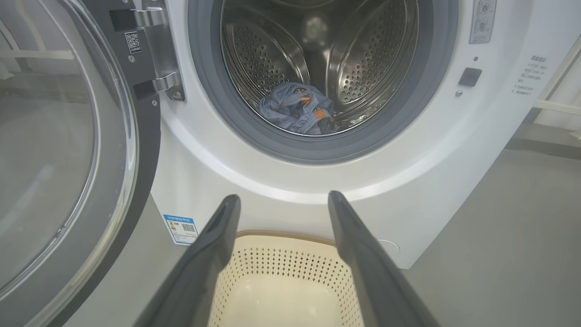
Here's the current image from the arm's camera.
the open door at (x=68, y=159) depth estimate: 19.4 centimetres
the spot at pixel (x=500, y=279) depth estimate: 50.7 centimetres
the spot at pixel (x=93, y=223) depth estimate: 19.0 centimetres
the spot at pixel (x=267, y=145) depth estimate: 35.7 centimetres
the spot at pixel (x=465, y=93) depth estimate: 27.8 centimetres
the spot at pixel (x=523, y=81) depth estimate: 24.8 centimetres
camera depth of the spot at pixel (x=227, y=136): 35.2 centimetres
